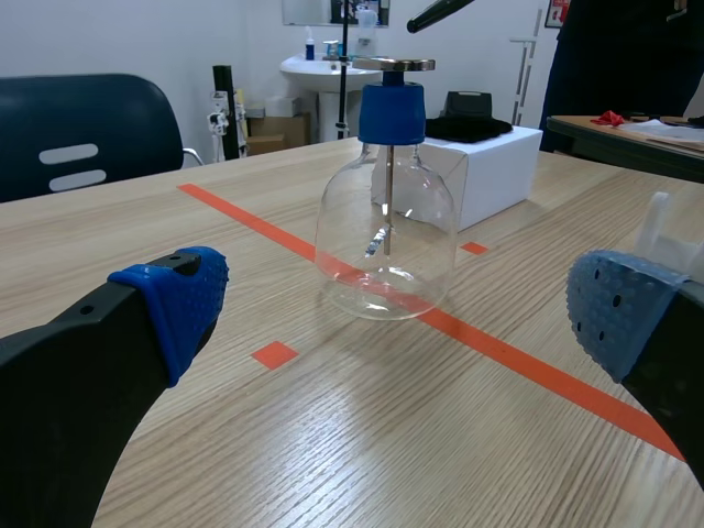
What's the depth of the electroscope near (388, 210) in this frame?
Approximately 24.6 cm.
What's the depth of point (121, 39) in this frame?
Approximately 163.1 cm.
What's the depth of point (284, 355) in this frame?
Approximately 25.0 cm.
What's the depth of point (497, 286) in this frame?
Approximately 32.8 cm.
What's the depth of point (634, 384) in this frame?
Approximately 8.6 cm.
What's the depth of point (472, 31) in this frame?
Approximately 222.2 cm.
Can you tell if point (502, 261) is more than 27 cm away from the camera? Reply YES or NO.
YES
What's the as-the-crow-flies distance from point (552, 508) to the electroscope near (388, 210)?
Around 16.2 cm.
